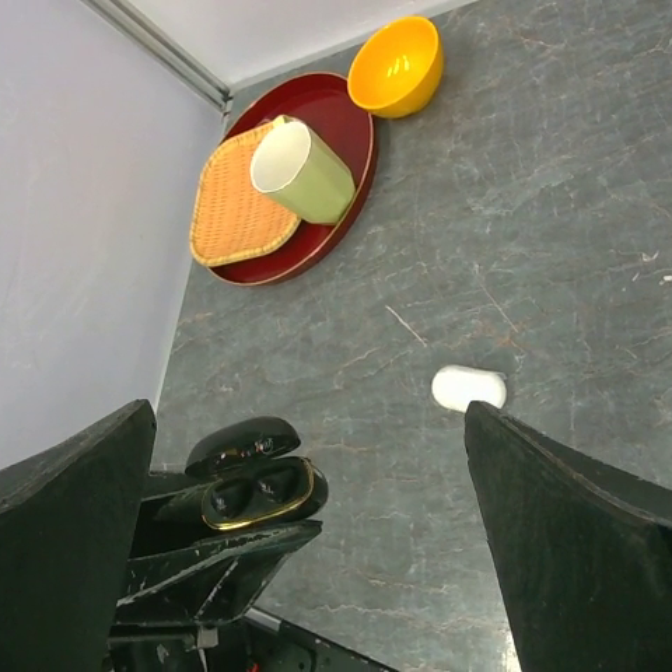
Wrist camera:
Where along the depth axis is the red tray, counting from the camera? 73.0 centimeters.
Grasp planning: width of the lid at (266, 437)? 1.7 centimeters.
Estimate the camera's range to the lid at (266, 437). 22.7 centimeters.
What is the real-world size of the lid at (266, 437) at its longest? 4.9 centimeters.
